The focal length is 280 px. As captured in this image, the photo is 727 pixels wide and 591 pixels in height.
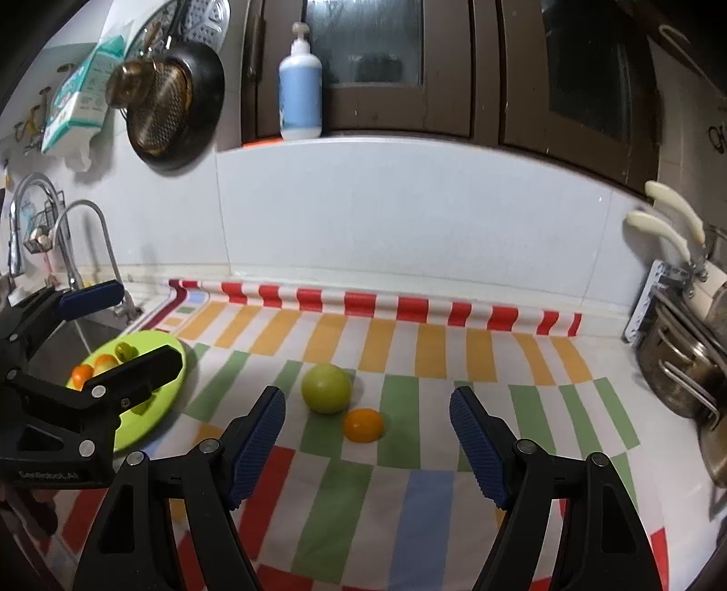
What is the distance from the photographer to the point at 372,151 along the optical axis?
30.7 centimetres

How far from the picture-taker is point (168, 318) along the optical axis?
39.3cm

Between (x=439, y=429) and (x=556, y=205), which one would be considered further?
(x=556, y=205)

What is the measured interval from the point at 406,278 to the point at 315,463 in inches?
10.70

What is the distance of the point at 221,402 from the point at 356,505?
0.582 feet

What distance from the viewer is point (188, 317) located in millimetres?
397

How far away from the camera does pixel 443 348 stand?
35.0 centimetres

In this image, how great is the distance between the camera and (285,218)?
1.218ft

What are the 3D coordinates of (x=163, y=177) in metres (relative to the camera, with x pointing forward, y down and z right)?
(0.347, -0.236, -0.355)

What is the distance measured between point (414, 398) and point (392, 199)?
0.242 m

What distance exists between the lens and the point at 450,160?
0.980ft

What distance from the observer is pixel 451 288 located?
38.7cm

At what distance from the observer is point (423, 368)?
12.58 inches

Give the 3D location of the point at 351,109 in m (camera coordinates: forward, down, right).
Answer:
(0.334, -0.300, -0.024)

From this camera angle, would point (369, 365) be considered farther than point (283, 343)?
No

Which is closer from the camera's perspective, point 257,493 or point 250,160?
point 257,493

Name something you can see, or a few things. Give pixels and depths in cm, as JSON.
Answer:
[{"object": "small orange", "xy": [362, 425], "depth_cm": 22.6}, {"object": "lime-green plate", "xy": [150, 409], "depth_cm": 22.3}, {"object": "checkered cloth", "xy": [423, 514], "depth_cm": 17.5}, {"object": "blue pump bottle", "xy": [300, 91], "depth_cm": 27.6}, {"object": "green apple", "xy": [326, 388], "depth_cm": 24.7}, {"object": "pan", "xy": [175, 109], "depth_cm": 24.5}]

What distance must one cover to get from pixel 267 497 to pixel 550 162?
1.778 feet
